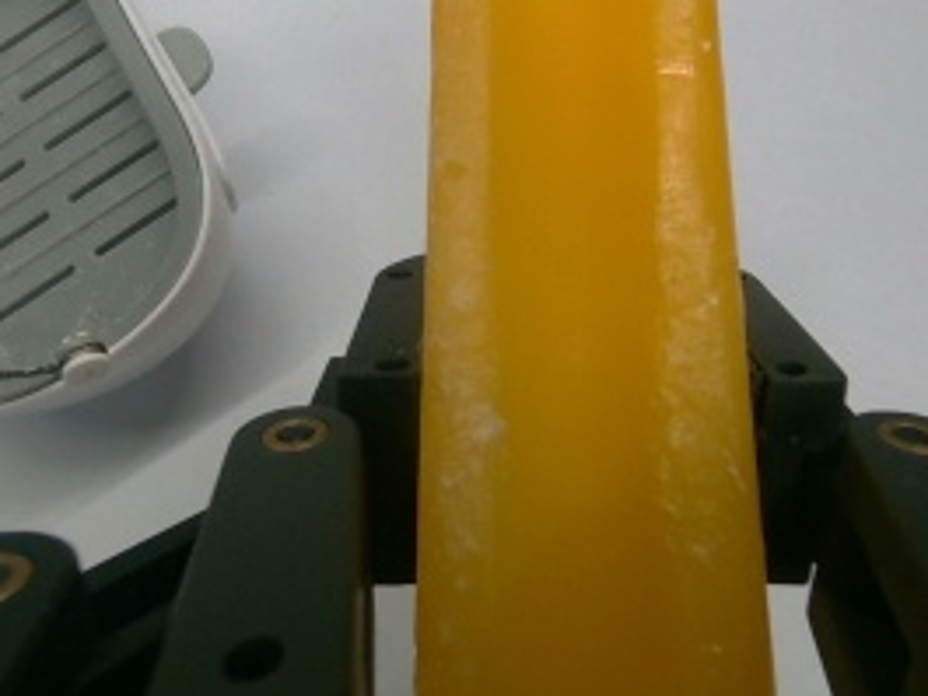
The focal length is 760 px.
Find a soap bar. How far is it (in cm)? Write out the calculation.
Position in the image: (590, 543)
Endpoints: (425, 335), (740, 335)
Size in pixels = 740 - 425 = 315 px
True size ~ 3.2 cm
Depth = focal length * true size / size in pixels = 760 * 3.2 / 315 = 7.7 cm
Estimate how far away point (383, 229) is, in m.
0.23
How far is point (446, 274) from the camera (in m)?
0.08
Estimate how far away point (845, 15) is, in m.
0.26
